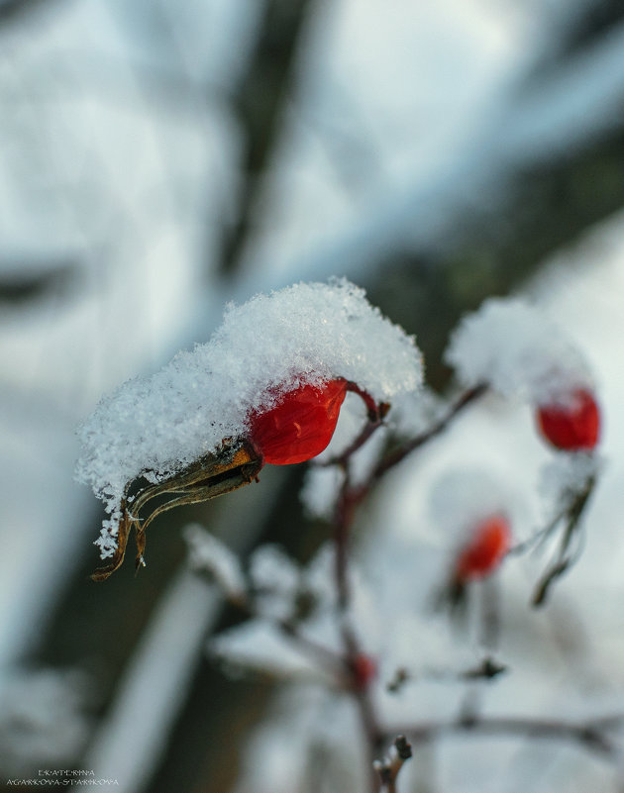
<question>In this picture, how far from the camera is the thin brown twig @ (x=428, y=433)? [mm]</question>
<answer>124 mm</answer>
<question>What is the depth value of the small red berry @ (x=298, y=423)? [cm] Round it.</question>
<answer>10 cm</answer>
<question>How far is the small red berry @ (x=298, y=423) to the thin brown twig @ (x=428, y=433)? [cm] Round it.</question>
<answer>3 cm</answer>
